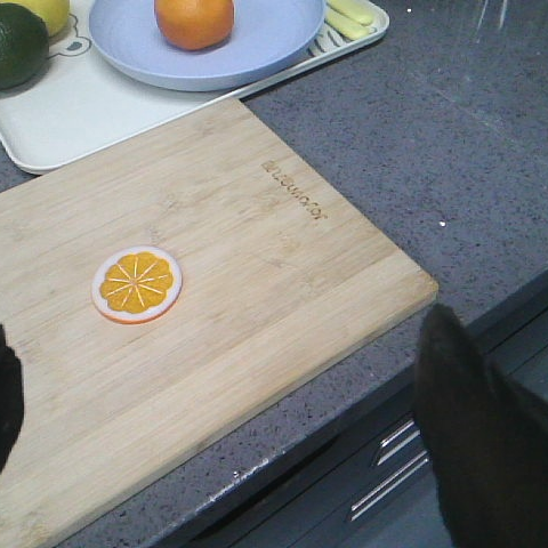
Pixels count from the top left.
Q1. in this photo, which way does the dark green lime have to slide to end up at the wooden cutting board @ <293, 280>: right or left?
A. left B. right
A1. B

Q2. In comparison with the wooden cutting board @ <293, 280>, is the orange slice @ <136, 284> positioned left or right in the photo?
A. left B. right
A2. A

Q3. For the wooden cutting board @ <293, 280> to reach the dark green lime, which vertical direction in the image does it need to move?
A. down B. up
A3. B

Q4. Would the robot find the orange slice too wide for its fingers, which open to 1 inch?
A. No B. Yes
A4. B

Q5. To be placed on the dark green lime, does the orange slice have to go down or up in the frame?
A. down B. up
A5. B

